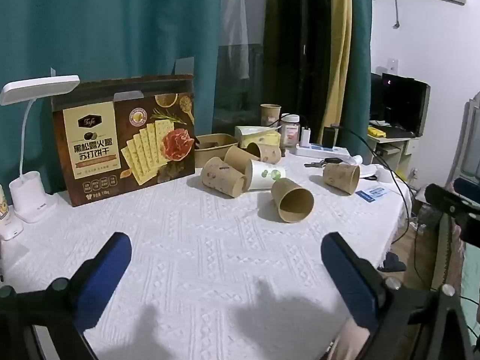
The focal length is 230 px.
Is it false that the brown paper cup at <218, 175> is bigger than the biscuit box at <124, 136> in real life?
=> yes
Is the brown paper cup the wrong answer to 'which is more to the right in this image, the brown paper cup or the white lamp?'
=> no
If the white lamp is struck on the side facing toward the brown paper cup, which way does it get knocked from the camera's view, left or right?
=> left
When sorting by increasing size, is it an error if the brown paper cup comes earlier than the biscuit box at <124, 136>?
=> no
